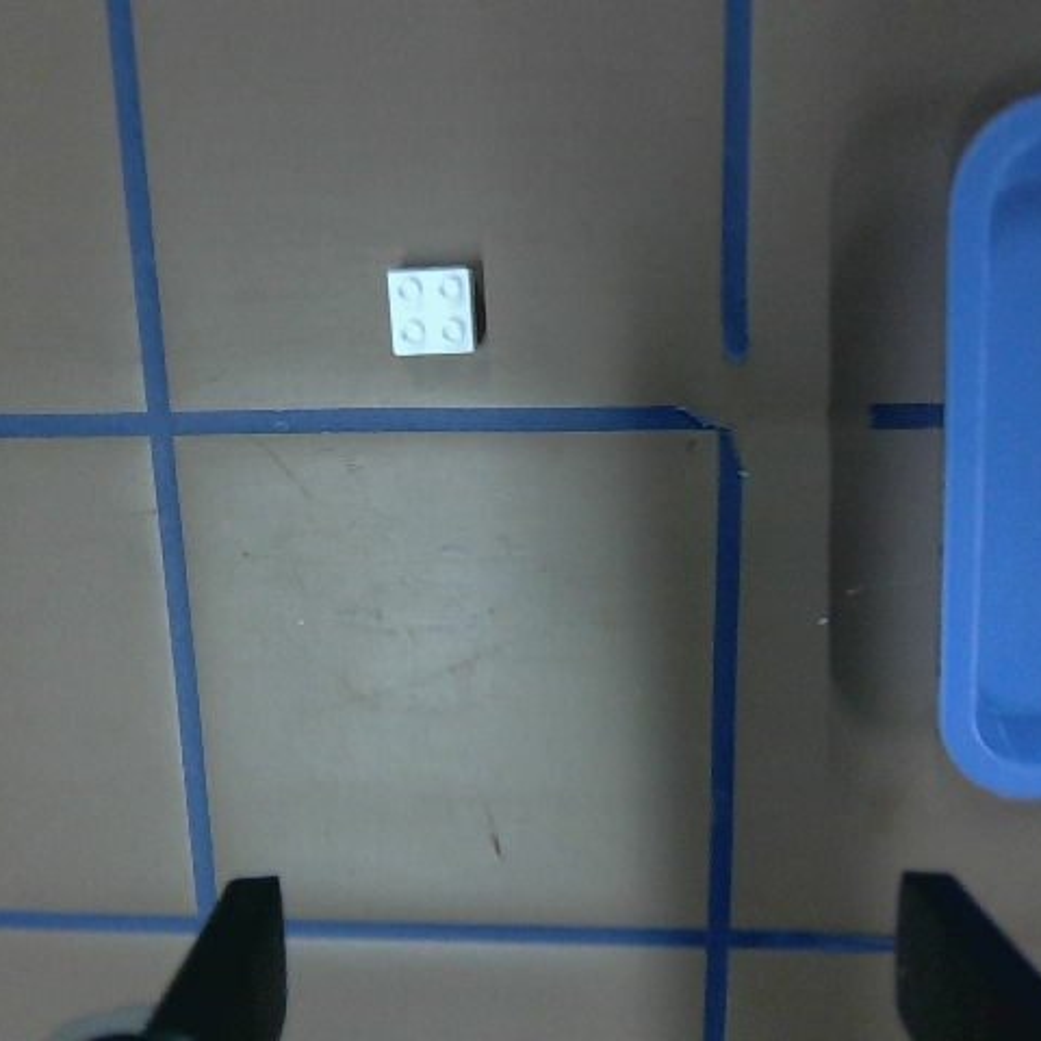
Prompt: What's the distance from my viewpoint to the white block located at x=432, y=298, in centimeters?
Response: roughly 39.8 cm

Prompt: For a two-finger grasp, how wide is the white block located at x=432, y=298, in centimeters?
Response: roughly 3.3 cm

